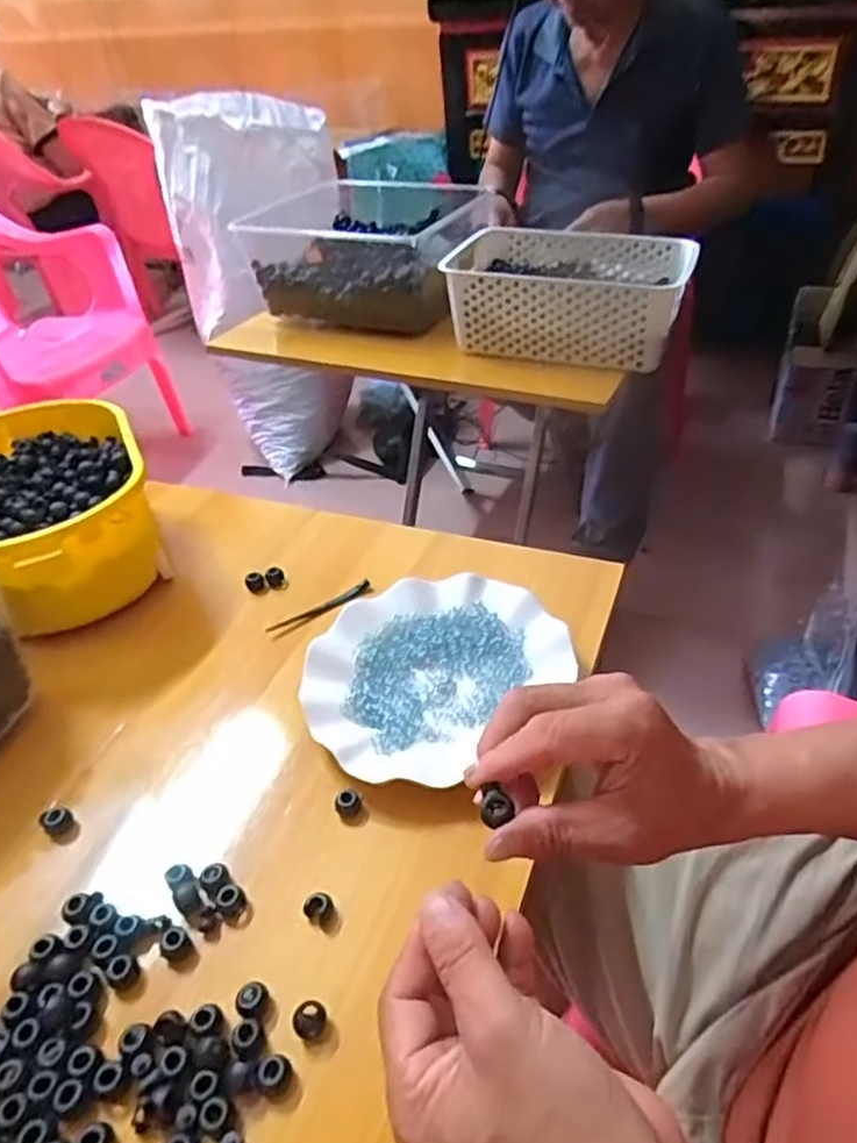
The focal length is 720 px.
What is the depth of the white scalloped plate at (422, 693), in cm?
50.5
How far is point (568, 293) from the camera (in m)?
0.917
